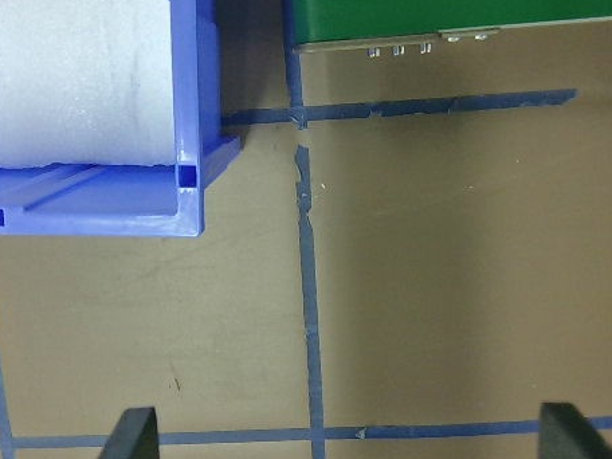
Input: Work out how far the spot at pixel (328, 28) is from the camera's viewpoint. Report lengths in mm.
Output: 336
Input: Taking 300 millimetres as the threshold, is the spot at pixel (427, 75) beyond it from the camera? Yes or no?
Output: Yes.
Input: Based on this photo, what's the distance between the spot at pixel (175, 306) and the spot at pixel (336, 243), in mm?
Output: 126
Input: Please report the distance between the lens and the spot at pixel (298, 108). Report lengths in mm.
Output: 419
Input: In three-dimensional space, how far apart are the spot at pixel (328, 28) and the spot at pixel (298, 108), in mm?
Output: 89
